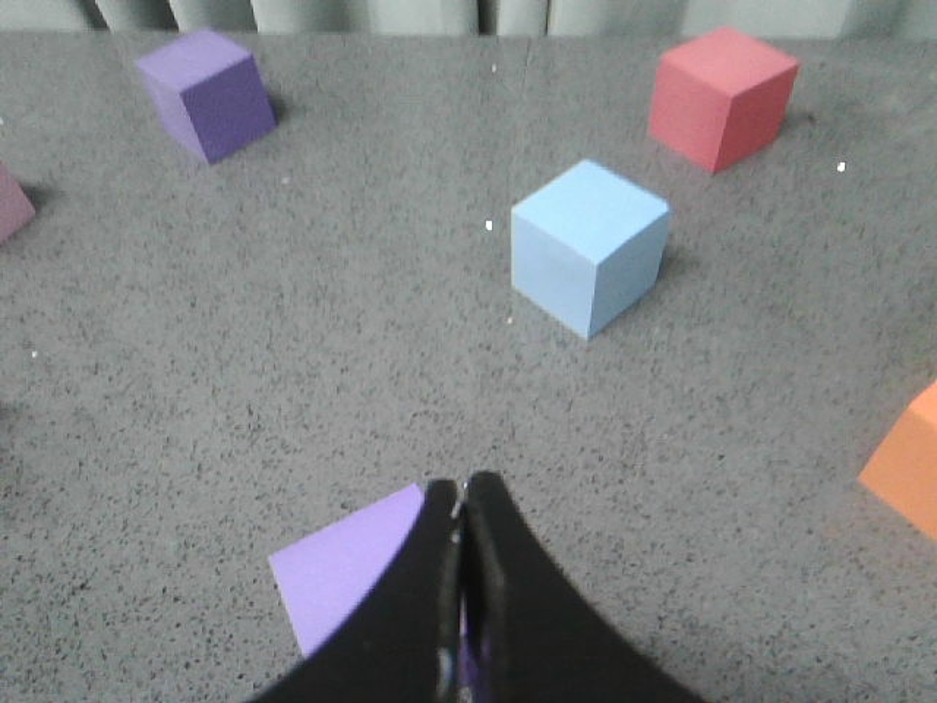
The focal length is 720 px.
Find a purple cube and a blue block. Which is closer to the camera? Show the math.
Purple cube: pixel (202, 76), depth ≈ 48.0 cm
Blue block: pixel (590, 233), depth ≈ 36.6 cm
Compare the depths: 36.6 < 48.0
Answer: blue block
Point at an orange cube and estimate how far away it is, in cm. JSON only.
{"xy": [899, 472], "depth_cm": 31.2}
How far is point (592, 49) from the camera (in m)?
0.582
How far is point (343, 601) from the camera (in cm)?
25.6
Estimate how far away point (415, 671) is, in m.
0.067
